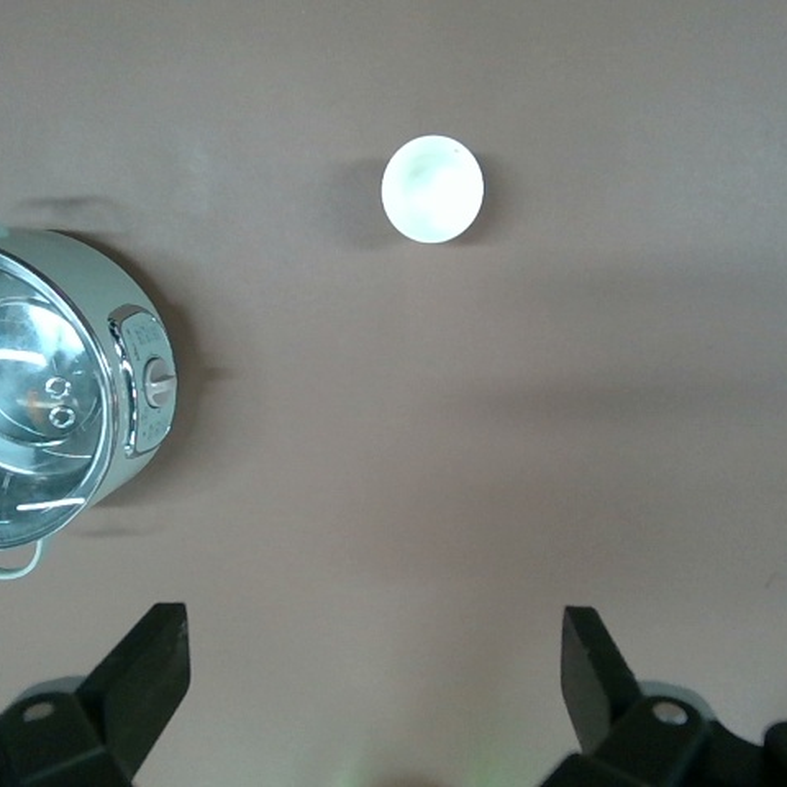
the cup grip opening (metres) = 0.078
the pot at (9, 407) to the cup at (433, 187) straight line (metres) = 0.392
